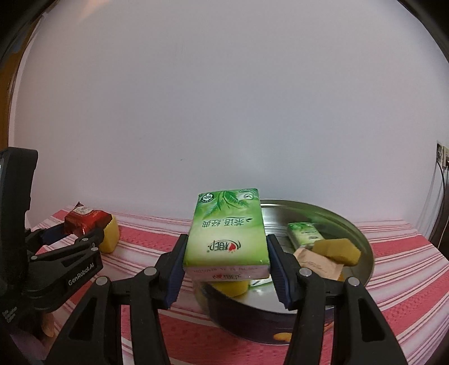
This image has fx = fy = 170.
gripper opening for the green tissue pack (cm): 4.9
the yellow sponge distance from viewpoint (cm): 18.5
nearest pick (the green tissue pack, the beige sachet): green tissue pack
